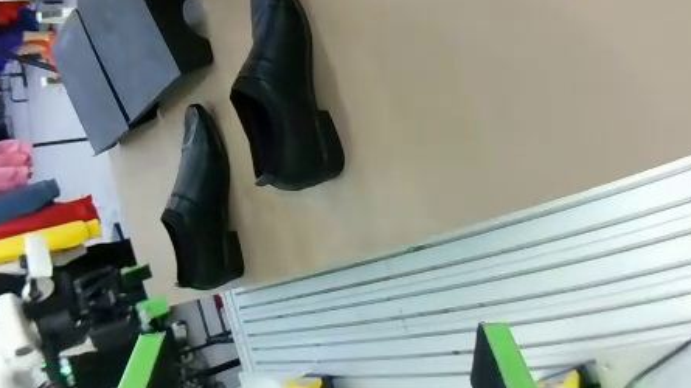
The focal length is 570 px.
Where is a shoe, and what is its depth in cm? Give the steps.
Position in the image: (295, 149)
Opposite edges: (231, 91), (311, 69)
Size in pixels = √((311 − 231)² + (91 − 69)²) = 83 px
True size ≈ 9.3 cm
Distance = focal length × true size ÷ size in pixels = 570 × 9.3 ÷ 83 = 63.9 cm
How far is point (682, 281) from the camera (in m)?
0.477
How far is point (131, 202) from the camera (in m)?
1.158
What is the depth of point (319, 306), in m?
0.943
